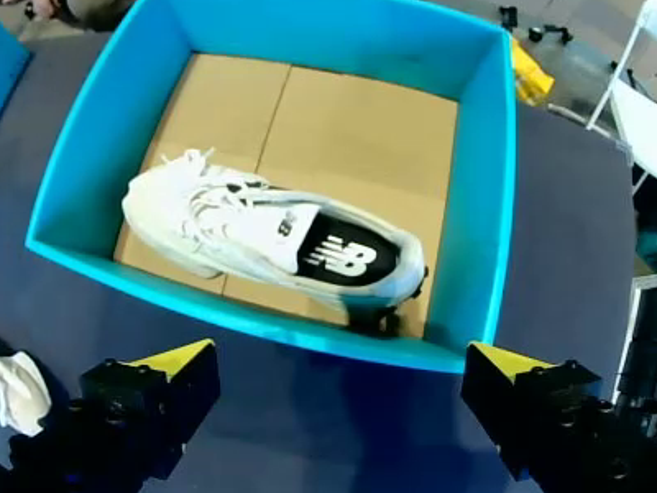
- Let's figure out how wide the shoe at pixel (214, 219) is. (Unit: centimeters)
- 7.0cm
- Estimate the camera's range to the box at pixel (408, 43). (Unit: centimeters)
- 32.1cm
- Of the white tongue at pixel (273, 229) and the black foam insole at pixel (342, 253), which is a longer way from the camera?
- The black foam insole
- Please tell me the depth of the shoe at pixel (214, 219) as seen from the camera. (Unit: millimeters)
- 259mm
